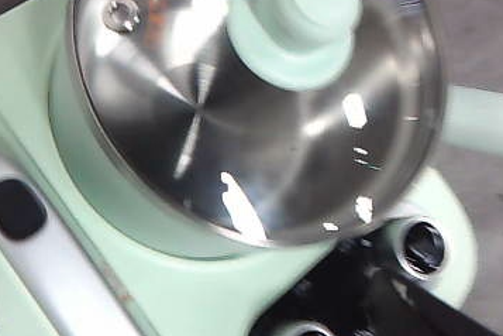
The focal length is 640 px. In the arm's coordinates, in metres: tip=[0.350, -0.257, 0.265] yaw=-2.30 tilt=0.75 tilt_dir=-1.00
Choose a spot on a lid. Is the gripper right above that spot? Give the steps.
Lid: pixel (261, 79)
Where the gripper would land: (112, 329)
Error right in the picture ≈ 0.047 m
Error up in the picture ≈ 0.084 m
Picture right, in the arm's axes = (cos(yaw), sin(yaw)) = (cos(-2.30), sin(-2.30)) = (-0.666, -0.746)
Picture up, in the arm's axes = (-sin(yaw), cos(yaw)) = (0.746, -0.666)
Move = error right · picture right + error up · picture up = 0.047 · (-0.666, -0.746) + 0.084 · (0.746, -0.666) = (0.031, -0.091) m
Goal = tip + move = (0.350, -0.257) + (0.031, -0.091) = (0.381, -0.348) m
Length of the move = √(0.031² + (-0.091)²) = 0.096 m
Lined up (within 0.02 m)? 0.096 ≥ 0.02, so no
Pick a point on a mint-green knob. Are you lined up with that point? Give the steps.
Mint-green knob: pixel (295, 10)
Where the gripper would land: (112, 329)
Error right in the picture ≈ 0.049 m
Error up in the picture ≈ 0.097 m
Picture right, in the arm's axes = (cos(yaw), sin(yaw)) = (cos(-2.30), sin(-2.30)) = (-0.666, -0.746)
Picture up, in the arm's axes = (-sin(yaw), cos(yaw)) = (0.746, -0.666)
Move = error right · picture right + error up · picture up = 0.049 · (-0.666, -0.746) + 0.097 · (0.746, -0.666) = (0.040, -0.101) m
Goal = tip + move = (0.350, -0.257) + (0.040, -0.101) = (0.390, -0.358) m
Length of the move = √(0.040² + (-0.101)²) = 0.109 m
Lined up (within 0.02 m)? 0.109 ≥ 0.02, so no
